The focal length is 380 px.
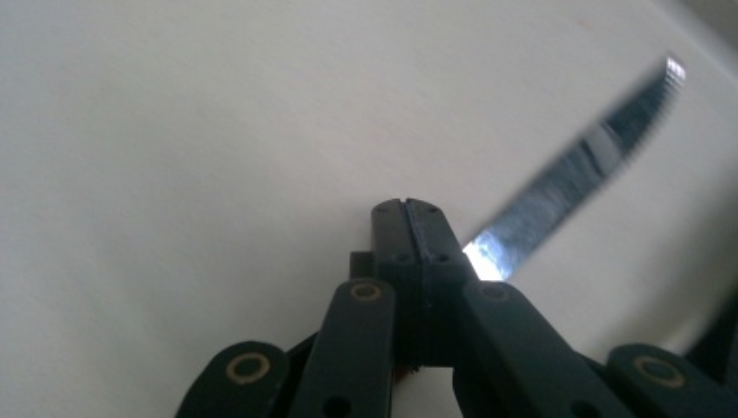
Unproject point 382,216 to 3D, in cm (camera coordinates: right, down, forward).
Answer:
(0.3, 0.2, 9.0)

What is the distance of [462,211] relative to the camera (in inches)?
4.50

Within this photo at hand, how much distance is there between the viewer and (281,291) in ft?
0.37

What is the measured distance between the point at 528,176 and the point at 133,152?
0.12m

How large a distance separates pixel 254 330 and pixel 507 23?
12.5cm

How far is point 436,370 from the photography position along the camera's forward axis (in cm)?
10.3

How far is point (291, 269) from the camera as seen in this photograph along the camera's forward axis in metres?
0.11

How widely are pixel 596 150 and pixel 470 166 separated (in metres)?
0.04

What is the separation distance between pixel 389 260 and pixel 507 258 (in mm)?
52

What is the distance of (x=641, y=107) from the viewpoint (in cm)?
11.7

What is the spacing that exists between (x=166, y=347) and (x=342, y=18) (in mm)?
117

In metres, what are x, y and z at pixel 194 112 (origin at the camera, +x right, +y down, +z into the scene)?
(-0.057, -0.031, 0.123)

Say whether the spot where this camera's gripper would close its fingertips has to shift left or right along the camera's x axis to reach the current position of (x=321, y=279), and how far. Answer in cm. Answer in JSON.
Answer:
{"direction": "left", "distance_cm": 2.3}

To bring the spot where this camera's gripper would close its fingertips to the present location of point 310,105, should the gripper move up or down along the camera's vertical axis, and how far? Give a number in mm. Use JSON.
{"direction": "up", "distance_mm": 40}

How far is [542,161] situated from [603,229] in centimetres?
2.7

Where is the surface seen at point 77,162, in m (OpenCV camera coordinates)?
(-0.094, -0.015, 0.121)

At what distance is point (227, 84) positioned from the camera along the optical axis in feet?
0.41

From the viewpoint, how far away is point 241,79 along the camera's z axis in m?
0.12

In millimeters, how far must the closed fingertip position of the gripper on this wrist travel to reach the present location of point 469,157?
32

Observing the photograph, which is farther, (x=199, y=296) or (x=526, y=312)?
(x=199, y=296)

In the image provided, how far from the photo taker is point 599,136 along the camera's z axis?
11.6 centimetres

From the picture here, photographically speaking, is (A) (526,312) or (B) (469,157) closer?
(A) (526,312)

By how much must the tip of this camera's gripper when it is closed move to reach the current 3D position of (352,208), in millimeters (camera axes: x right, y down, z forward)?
(-14, -7, 3)

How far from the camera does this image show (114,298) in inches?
4.50

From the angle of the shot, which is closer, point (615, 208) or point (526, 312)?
point (526, 312)
